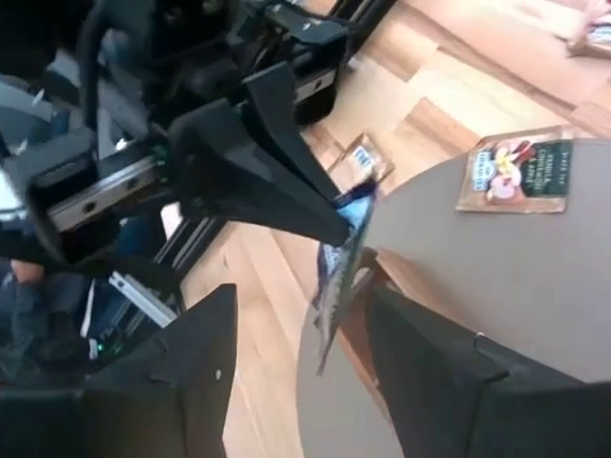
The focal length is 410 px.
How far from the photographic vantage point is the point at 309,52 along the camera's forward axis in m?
0.220

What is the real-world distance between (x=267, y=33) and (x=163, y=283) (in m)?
0.506

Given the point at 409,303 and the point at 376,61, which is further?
the point at 376,61

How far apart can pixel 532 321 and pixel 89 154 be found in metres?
0.301

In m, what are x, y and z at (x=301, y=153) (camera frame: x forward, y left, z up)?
(0.187, 0.003, 0.034)

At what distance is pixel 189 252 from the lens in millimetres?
627

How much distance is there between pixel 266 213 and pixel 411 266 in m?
0.230

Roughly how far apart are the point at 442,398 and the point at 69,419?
0.060 metres

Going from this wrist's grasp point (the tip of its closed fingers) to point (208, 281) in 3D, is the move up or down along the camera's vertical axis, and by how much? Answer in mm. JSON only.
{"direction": "down", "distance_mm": 59}

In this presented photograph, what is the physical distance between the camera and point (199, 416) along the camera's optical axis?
6.5 centimetres

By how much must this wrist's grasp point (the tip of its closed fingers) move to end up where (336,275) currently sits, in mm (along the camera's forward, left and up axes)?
(48, -11, 2)

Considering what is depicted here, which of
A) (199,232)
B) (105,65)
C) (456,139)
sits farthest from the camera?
(199,232)

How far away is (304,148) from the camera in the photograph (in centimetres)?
18.9

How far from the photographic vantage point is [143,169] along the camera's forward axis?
6.84 inches

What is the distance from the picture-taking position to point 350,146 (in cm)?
46.8

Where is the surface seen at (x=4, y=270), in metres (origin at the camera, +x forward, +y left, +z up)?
(1.409, 1.111, -0.153)

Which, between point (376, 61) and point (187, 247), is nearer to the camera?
point (376, 61)

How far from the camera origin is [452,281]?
35.0cm

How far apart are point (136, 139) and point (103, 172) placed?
0.031 m

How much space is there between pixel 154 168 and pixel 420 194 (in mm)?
277

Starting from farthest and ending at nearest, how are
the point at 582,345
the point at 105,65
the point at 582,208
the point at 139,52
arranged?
the point at 582,208 > the point at 582,345 > the point at 105,65 > the point at 139,52

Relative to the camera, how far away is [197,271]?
2.048ft

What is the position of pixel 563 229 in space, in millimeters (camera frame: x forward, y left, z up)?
(307, -181, 0)

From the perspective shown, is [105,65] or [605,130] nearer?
[105,65]

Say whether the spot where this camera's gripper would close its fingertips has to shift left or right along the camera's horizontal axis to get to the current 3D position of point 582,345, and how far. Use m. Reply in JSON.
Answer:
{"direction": "right", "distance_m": 0.177}

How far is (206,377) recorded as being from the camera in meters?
0.069

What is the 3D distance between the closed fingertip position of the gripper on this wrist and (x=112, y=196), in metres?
0.106
